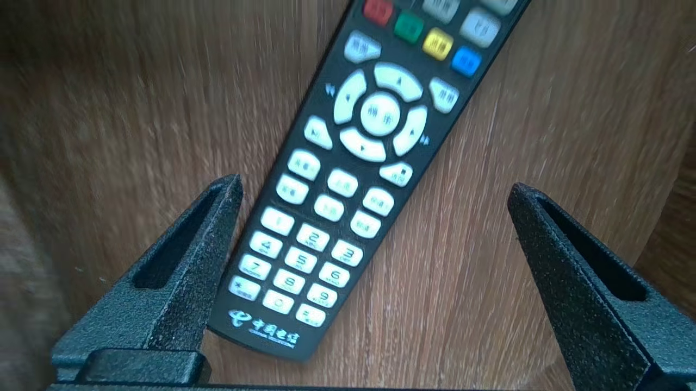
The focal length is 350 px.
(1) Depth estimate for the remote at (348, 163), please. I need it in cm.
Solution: It's roughly 12.9 centimetres from the lens.
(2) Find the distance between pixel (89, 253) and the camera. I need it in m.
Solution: 0.161 metres, roughly.
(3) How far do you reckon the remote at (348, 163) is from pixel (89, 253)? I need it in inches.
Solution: ~5.1 inches
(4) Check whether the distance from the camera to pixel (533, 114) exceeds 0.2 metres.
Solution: No
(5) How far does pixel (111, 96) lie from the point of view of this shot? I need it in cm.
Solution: Roughly 13.6 centimetres from the viewpoint.
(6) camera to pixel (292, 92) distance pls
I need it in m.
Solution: Maybe 0.139 metres.
